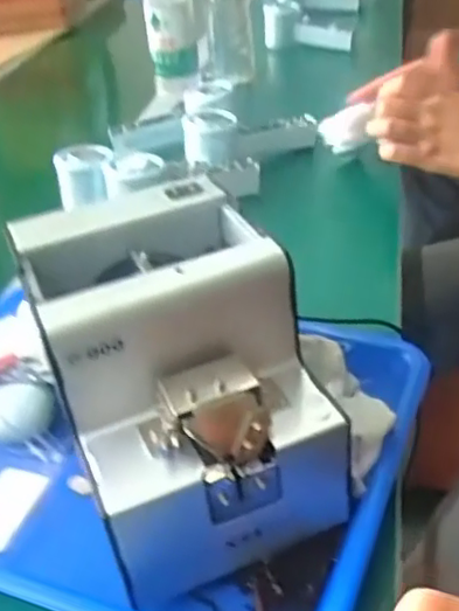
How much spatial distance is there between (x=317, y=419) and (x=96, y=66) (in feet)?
4.87

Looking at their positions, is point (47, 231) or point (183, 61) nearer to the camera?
point (47, 231)

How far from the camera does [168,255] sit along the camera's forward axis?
42.7 centimetres

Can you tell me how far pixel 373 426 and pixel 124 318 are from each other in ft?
0.51

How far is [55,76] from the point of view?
1528 mm

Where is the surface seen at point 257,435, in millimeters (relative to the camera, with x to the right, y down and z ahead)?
(13, 61, 342)

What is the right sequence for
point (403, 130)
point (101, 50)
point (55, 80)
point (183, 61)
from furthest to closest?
point (101, 50)
point (55, 80)
point (183, 61)
point (403, 130)

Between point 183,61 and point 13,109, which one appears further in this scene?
point 13,109

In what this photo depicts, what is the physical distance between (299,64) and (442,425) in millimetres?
647

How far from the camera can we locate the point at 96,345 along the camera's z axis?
1.115ft

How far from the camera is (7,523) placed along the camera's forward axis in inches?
16.68

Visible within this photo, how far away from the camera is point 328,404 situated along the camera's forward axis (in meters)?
0.36

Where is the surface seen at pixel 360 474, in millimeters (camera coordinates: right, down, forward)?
(72, 93, 394)

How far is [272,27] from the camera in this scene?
1.12 m

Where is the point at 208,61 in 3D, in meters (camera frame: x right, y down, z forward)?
(-0.029, -0.349, 1.059)

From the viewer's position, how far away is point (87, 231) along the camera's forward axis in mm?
400

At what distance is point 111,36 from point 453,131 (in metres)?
1.30

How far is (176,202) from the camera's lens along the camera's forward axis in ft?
1.40

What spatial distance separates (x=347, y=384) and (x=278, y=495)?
12.9 centimetres

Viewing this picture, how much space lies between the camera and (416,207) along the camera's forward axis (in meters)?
1.31

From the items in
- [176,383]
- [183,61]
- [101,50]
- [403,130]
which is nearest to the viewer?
[176,383]

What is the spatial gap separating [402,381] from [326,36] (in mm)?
822

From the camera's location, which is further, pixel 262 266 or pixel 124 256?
pixel 124 256
